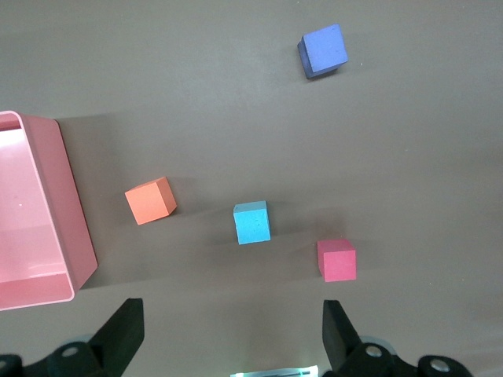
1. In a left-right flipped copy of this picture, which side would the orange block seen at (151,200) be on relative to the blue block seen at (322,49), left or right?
Right.
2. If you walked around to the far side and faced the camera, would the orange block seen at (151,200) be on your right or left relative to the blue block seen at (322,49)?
Right.
